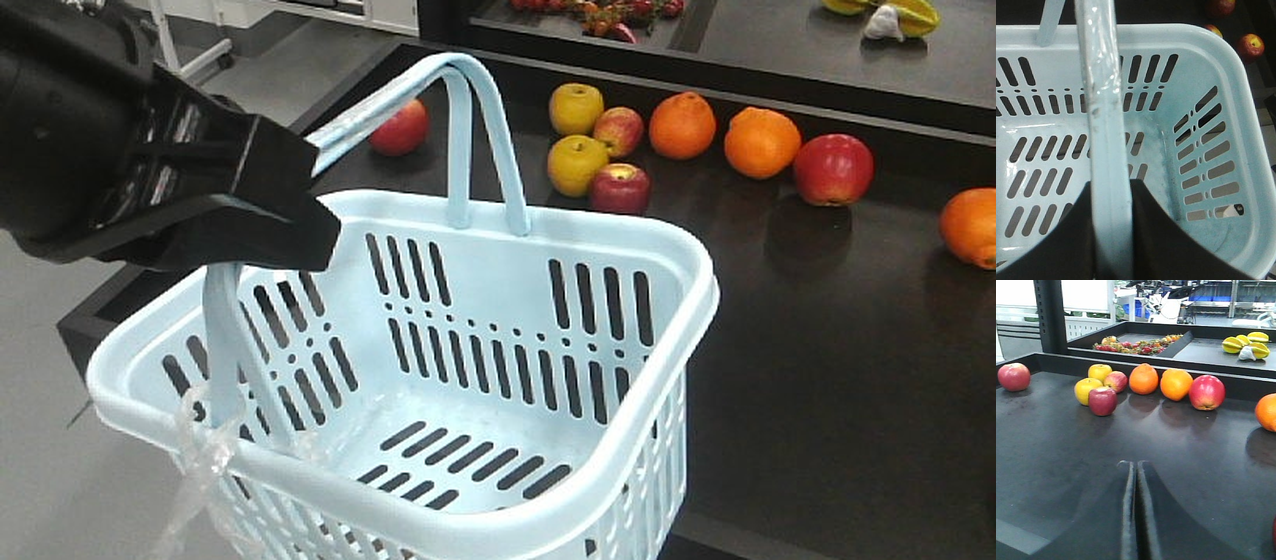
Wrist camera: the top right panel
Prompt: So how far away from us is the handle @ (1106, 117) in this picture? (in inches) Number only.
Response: 3.1

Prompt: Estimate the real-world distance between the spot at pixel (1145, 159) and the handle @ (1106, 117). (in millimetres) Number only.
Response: 272

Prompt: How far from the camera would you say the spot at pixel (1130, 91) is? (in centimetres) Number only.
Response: 31.1

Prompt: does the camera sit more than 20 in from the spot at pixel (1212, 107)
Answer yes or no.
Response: no

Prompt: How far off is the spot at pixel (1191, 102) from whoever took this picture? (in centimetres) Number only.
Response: 29.2

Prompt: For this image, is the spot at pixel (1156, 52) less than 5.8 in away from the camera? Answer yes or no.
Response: no

